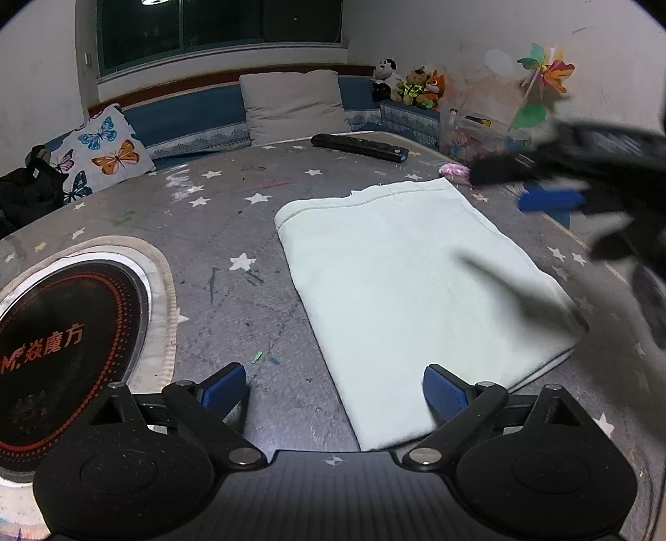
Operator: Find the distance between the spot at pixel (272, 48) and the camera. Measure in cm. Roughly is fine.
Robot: 180
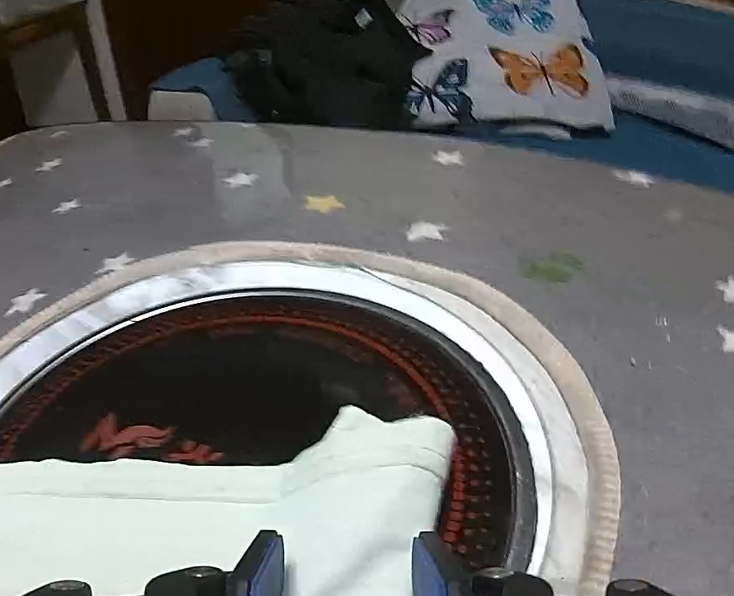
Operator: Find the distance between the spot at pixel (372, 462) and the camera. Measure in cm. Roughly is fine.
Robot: 19
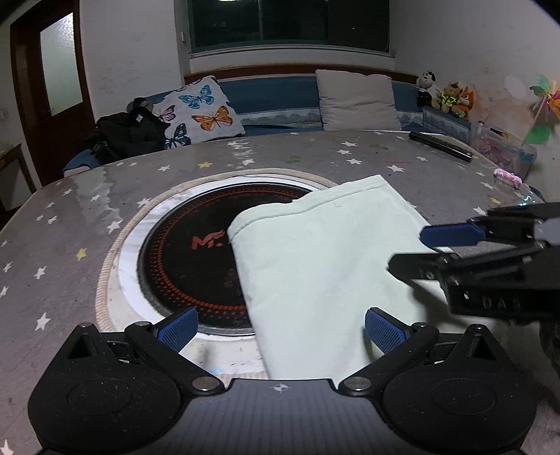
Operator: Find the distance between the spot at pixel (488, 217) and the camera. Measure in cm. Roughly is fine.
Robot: 15
